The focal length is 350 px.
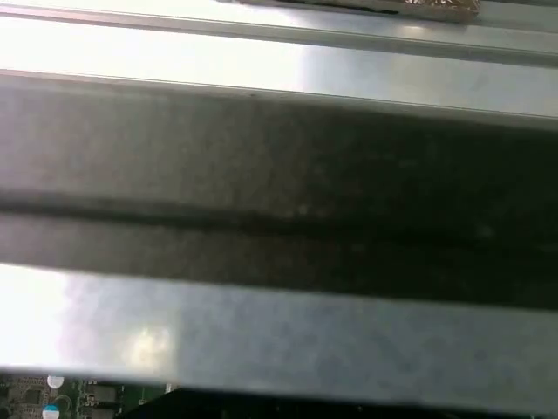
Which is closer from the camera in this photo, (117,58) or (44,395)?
(44,395)

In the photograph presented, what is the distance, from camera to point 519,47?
0.207 m

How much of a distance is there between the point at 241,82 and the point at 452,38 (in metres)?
0.130

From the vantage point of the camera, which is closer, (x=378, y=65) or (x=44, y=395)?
(x=44, y=395)

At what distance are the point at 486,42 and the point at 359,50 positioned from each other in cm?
7.7

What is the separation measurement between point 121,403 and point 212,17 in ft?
0.705

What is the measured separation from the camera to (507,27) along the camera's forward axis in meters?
0.209

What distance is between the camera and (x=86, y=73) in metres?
0.201

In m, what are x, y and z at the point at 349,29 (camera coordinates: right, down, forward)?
(0.043, -0.111, 0.207)

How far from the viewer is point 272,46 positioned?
206 millimetres

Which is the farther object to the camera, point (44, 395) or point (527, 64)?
point (527, 64)

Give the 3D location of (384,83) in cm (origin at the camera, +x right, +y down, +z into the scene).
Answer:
(6.4, -7.7, 20.5)

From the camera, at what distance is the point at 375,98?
8.04 inches

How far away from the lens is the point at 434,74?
0.206m

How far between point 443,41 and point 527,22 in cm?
5.4

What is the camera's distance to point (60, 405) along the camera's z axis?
0.528 ft

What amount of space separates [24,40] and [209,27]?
0.357 feet

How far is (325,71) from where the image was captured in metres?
0.206

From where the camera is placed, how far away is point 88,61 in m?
0.202

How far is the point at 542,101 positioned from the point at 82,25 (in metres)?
0.279

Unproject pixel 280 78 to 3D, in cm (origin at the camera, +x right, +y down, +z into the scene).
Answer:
(0.2, -8.0, 20.5)
